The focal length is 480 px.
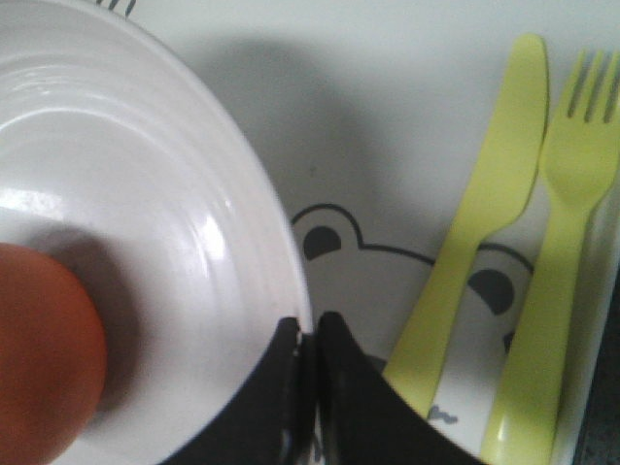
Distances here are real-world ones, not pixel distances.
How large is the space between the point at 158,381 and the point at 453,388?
0.347 ft

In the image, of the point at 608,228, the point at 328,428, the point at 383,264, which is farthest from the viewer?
the point at 383,264

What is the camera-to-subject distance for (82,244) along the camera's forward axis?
165 mm

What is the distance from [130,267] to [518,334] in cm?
13.7

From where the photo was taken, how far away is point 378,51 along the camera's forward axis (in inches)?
8.09

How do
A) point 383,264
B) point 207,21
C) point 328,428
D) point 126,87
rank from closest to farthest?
point 328,428 < point 126,87 < point 383,264 < point 207,21

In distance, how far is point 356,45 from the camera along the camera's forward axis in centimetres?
20.9

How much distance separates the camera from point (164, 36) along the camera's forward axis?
23.9cm

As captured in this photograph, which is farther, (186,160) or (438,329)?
(438,329)

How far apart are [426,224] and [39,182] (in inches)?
5.62

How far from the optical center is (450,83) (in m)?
0.195

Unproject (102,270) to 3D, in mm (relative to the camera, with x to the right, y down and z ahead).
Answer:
(-71, 13, 164)

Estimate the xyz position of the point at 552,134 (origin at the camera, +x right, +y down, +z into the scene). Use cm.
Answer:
(8.9, -3.6, 17.7)

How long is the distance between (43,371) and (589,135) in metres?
0.191

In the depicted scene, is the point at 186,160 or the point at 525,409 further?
the point at 525,409

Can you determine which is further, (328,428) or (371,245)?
(371,245)

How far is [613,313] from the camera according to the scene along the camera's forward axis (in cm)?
16.6

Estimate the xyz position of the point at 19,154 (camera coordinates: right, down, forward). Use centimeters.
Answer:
(-10.0, -2.7, 16.5)

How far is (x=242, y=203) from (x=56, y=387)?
0.073m

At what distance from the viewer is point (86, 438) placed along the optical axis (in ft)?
0.549

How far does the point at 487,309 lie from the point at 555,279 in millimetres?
26

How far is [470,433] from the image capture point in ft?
0.585

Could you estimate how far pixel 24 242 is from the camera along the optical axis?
0.558 feet
